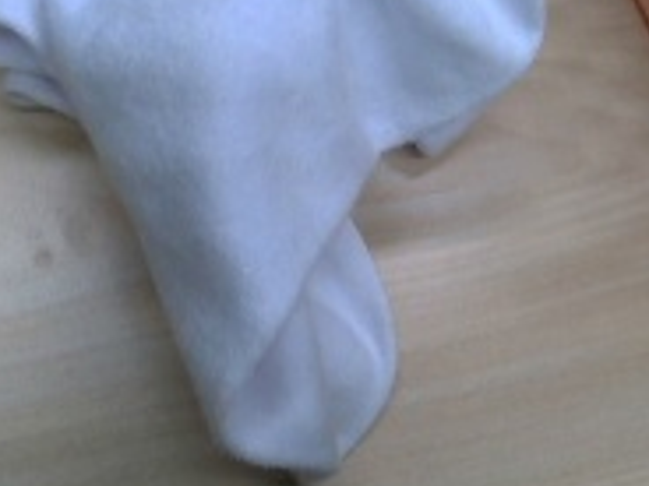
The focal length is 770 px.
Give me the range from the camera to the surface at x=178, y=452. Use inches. The depth is 5.9 in.
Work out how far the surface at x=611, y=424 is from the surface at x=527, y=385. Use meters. That's roughly 0.020 m.
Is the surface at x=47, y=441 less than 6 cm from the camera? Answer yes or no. no
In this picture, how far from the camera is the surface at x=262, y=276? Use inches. The depth is 4.8 in.
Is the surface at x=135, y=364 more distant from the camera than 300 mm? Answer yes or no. no
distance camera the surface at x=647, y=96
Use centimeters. Roughly 20.7 cm from the viewpoint.
